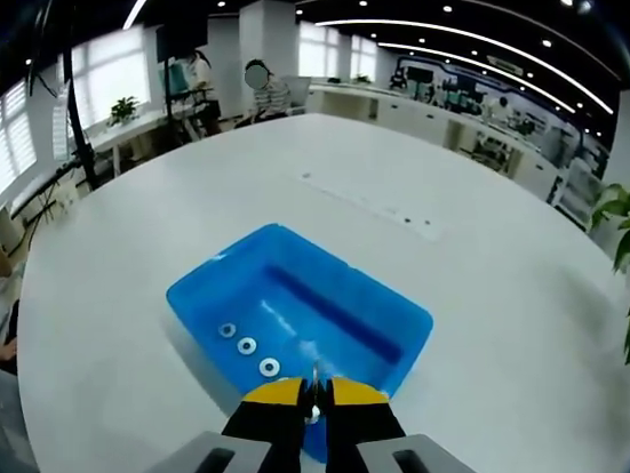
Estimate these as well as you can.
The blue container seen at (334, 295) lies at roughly 0.203 meters from the camera.
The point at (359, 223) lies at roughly 0.323 meters from the camera.
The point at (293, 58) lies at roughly 3.263 meters from the camera.
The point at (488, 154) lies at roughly 3.078 meters from the camera.
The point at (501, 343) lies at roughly 0.178 meters from the camera.
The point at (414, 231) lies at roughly 0.315 meters from the camera.
